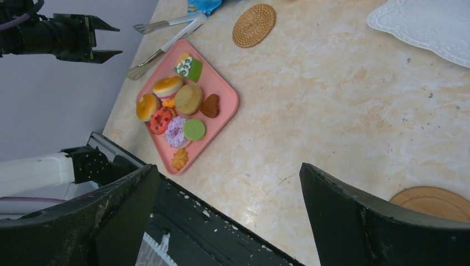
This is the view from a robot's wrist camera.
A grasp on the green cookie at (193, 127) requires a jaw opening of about 43 millimetres.
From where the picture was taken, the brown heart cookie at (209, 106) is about 481 millimetres away.
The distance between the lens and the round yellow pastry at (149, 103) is 571 millimetres.
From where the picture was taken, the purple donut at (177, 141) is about 481 millimetres away.
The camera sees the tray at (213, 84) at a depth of 509 millimetres.
